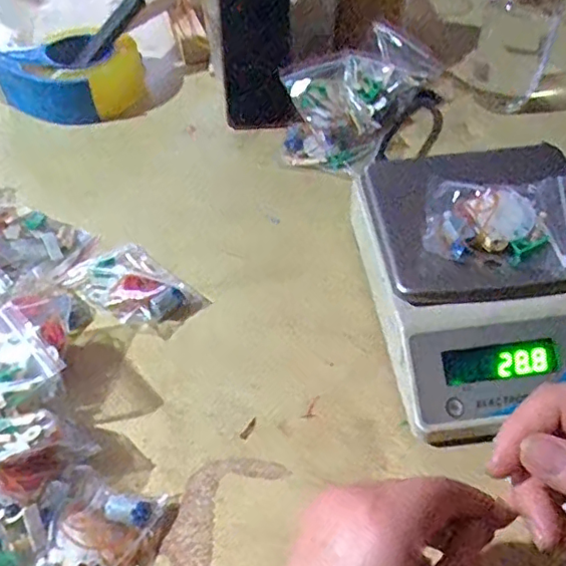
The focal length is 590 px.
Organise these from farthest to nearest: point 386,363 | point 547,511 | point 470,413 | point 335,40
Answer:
point 335,40, point 386,363, point 470,413, point 547,511

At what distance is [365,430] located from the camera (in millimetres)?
434

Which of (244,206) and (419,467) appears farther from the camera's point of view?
(244,206)

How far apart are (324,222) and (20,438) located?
0.33m

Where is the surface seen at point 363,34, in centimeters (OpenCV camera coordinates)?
(9.3, -28.7, 67.9)

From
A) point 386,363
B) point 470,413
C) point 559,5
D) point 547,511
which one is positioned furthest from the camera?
point 559,5

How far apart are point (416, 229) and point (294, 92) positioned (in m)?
0.27

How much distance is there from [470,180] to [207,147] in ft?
1.03

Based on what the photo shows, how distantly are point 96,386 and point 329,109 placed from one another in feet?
1.21

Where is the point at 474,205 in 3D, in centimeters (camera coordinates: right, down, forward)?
(14.7, -6.0, 45.2)

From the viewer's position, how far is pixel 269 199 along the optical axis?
0.60 m

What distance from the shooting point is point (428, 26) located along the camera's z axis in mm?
902

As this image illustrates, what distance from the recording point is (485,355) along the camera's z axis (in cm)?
42.3

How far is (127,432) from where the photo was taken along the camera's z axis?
1.438 feet

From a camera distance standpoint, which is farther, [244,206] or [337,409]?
[244,206]

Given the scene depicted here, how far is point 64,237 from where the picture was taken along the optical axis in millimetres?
562

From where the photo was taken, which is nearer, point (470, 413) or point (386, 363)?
point (470, 413)

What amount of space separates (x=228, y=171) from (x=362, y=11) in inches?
9.89

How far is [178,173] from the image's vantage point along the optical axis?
0.63 metres

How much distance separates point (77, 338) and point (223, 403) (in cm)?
14.1

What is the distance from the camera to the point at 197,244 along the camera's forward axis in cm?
56.2

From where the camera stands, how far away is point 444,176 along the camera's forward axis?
0.47 metres

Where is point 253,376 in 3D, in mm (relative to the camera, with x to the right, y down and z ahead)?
(-23, 74, 465)
